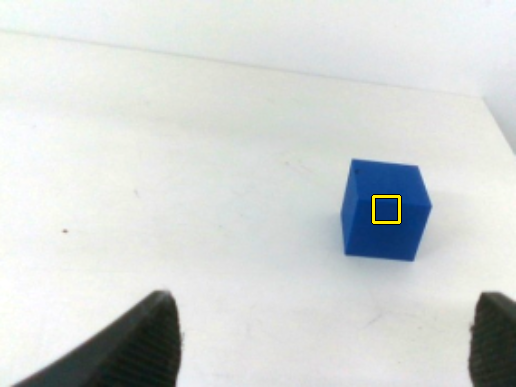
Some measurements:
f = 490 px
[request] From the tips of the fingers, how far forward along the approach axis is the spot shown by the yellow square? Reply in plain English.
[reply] Projected onto the approach axis, the distance from the fingertips to the spot shown by the yellow square comes to 8.1 in.
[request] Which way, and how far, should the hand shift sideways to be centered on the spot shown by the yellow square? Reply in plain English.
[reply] The lateral shift required before the jaws line up with the spot shown by the yellow square is 1.9 in right.
